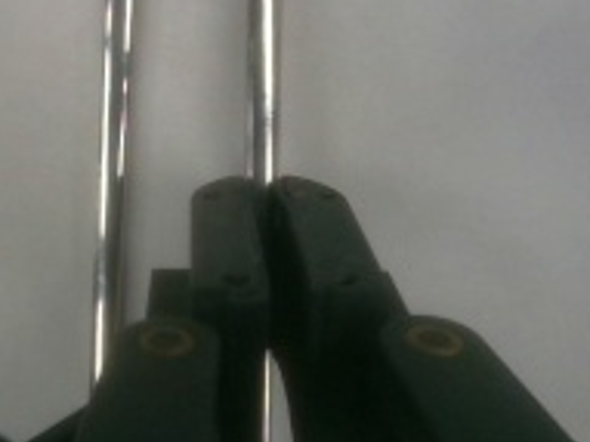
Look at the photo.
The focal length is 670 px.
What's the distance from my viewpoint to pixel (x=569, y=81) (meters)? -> 0.128
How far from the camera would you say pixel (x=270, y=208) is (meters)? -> 0.097
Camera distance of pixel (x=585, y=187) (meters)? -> 0.130
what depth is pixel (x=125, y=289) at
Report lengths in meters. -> 0.122
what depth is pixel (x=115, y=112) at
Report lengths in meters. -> 0.118
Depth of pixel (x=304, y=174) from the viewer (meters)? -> 0.123
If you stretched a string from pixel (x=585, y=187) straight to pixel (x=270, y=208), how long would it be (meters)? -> 0.065
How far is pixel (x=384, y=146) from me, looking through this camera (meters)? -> 0.125
